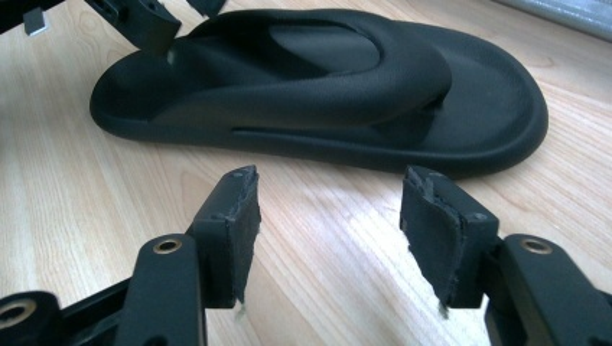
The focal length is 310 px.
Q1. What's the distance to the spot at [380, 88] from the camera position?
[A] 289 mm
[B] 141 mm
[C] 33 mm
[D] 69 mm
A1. [B] 141 mm

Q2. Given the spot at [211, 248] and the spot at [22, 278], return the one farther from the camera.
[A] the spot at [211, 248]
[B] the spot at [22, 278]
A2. [B] the spot at [22, 278]

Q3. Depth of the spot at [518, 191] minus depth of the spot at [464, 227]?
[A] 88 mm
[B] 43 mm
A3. [A] 88 mm

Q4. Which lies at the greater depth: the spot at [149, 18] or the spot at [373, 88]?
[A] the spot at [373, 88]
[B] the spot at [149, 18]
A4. [A] the spot at [373, 88]

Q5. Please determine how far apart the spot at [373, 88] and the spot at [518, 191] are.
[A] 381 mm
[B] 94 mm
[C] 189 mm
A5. [B] 94 mm

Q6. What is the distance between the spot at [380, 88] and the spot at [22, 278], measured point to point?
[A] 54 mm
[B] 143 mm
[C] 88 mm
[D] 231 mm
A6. [D] 231 mm

